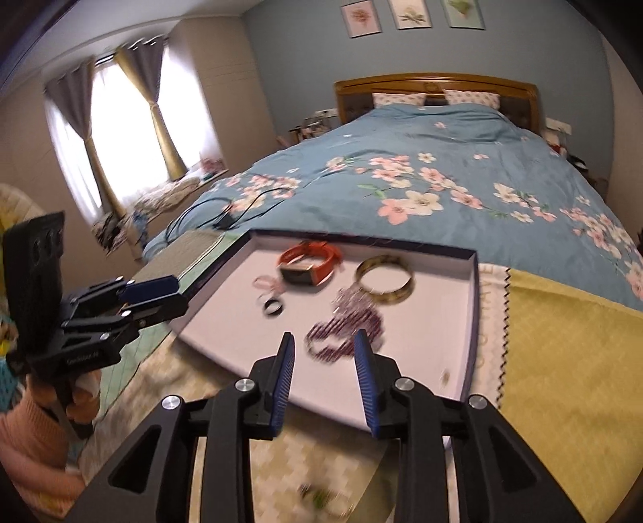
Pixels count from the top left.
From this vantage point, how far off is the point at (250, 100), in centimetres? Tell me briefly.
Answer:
The point at (250, 100) lies at roughly 213.5 centimetres from the camera.
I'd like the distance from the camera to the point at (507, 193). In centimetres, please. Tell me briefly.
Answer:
In camera coordinates, the point at (507, 193) has a depth of 54.1 centimetres.
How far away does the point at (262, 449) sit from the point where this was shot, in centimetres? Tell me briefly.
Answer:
The camera sees the point at (262, 449) at a depth of 14.8 centimetres.
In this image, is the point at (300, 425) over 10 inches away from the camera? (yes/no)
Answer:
no
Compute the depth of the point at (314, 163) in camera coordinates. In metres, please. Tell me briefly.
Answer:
The point at (314, 163) appears at a camera distance of 0.969 metres.
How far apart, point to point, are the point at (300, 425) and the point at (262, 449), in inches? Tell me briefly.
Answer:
distance from the point at (300, 425) to the point at (262, 449) is roughly 1.4 inches
